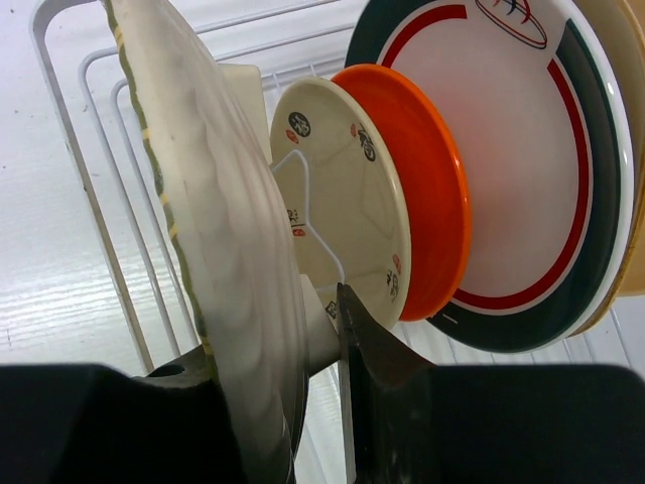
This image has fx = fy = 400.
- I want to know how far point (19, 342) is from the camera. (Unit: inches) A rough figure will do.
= 11
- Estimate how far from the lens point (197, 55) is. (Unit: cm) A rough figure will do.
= 8
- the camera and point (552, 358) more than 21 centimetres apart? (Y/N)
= Y
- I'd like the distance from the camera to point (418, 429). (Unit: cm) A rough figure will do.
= 4
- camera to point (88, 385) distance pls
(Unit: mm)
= 35
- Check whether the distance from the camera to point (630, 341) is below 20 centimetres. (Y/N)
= N
